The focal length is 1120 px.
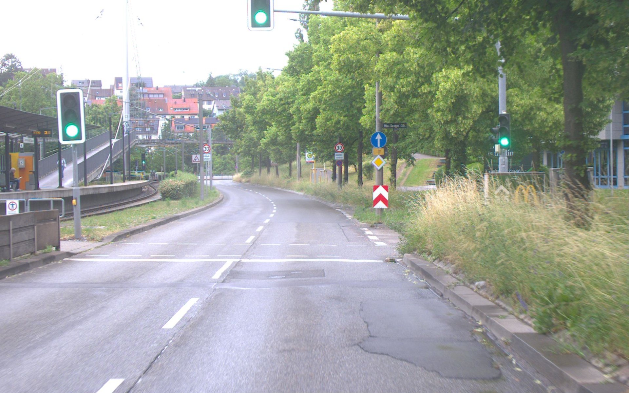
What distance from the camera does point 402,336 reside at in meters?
11.4

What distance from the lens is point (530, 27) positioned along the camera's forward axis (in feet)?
54.5

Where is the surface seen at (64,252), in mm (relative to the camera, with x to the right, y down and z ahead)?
(-5000, 1191, 22667)

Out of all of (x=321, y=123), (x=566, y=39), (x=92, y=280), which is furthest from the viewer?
(x=321, y=123)

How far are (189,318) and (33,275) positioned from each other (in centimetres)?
658

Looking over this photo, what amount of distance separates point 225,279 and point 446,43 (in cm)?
516

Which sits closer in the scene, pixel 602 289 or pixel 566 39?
pixel 602 289

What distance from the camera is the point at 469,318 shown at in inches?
509

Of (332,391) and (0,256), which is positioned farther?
(0,256)

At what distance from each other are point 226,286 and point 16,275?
139 inches

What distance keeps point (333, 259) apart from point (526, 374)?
46.4 ft

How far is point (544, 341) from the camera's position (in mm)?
9898

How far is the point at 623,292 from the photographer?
8278 millimetres

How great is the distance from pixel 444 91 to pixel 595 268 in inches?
1126

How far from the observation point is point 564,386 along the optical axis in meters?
8.20

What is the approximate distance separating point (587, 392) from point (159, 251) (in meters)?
18.7

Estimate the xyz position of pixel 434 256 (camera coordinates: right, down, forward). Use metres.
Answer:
(2.21, 1.16, 20.35)

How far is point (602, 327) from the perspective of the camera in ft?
28.8

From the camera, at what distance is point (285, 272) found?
20.0 metres

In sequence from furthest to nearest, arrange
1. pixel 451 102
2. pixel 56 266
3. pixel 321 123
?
pixel 321 123 → pixel 451 102 → pixel 56 266

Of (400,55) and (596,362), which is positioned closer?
(596,362)

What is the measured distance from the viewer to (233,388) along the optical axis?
8.54 m

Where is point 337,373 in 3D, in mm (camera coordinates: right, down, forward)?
(209, 1481, 9263)
